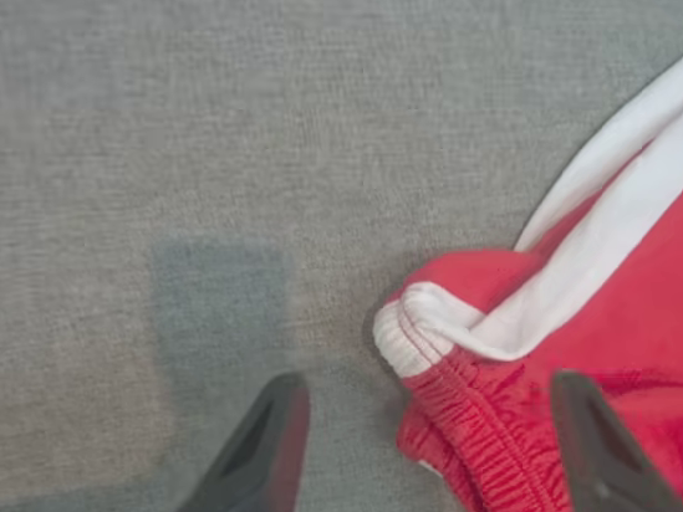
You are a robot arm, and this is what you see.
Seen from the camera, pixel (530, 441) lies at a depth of 16 cm.
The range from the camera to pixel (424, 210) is 20 cm.
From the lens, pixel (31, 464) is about 17 cm away.
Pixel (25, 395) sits 17 cm from the camera.
